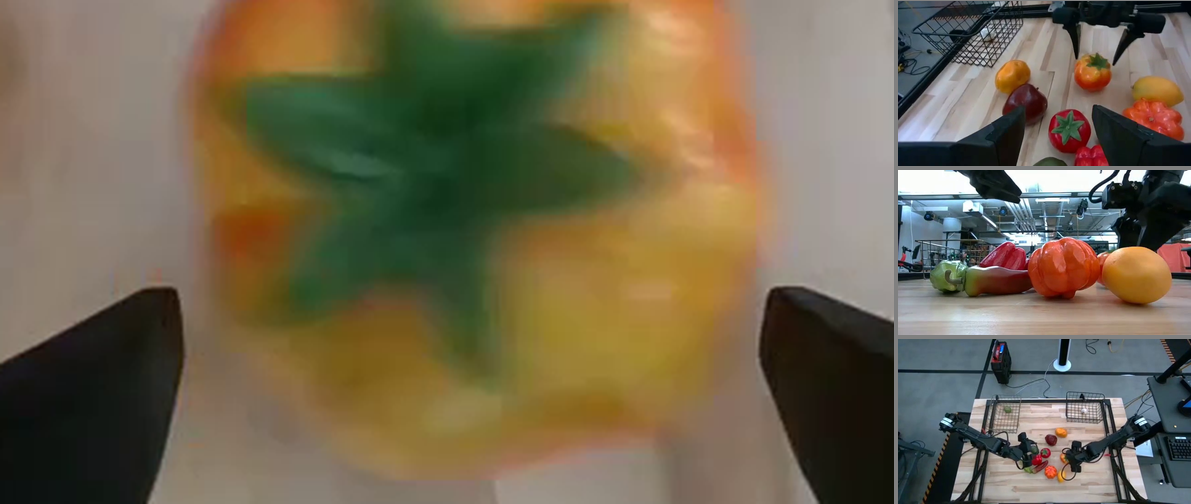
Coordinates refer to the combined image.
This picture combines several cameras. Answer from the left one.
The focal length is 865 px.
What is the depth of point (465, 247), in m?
0.090
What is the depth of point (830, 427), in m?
0.093
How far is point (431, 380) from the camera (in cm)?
9.2
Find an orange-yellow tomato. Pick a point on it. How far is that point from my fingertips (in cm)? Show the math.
Where the fingertips would meet: pixel (496, 334), depth ≈ 10.9 cm
Orange-yellow tomato: pixel (467, 167), depth ≈ 9.0 cm
Forward = object depth - fingertip depth = 9.0 - 10.9 = -1.9 cm
Right of the fingertips ≈ -0.5 cm
Down from the fingertips ≈ -2.1 cm
Total distance = √(forward² + right² + down²) = √((-1.9)² + (-0.5)² + (-2.1)²) = 2.9 cm
